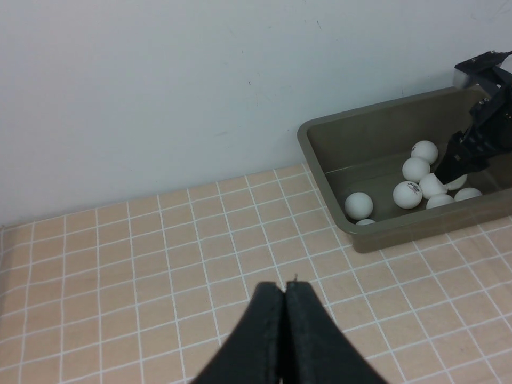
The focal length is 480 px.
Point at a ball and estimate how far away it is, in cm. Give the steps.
Pixel: (407, 195)
Edge pixels: (393, 195), (422, 195)
Span in pixels = 422 - 393 = 29 px
Physical span ≈ 4.0 cm
Distance from the camera = focal length · physical span / span in pixels = 480 · 4.0 / 29 = 66.2 cm
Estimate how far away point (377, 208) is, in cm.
72.3
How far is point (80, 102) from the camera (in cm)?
64.1
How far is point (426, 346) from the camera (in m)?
0.57
